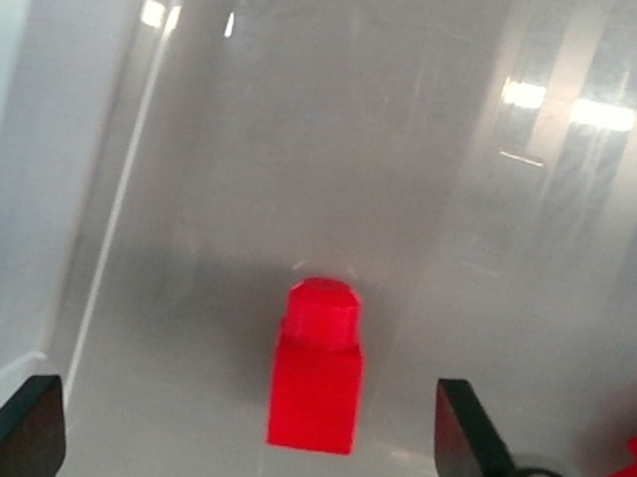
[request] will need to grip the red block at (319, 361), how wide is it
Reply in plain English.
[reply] The breadth of the red block at (319, 361) is about 30 mm.
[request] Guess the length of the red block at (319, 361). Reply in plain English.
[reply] A ruler laid along the red block at (319, 361) would read about 61 mm.
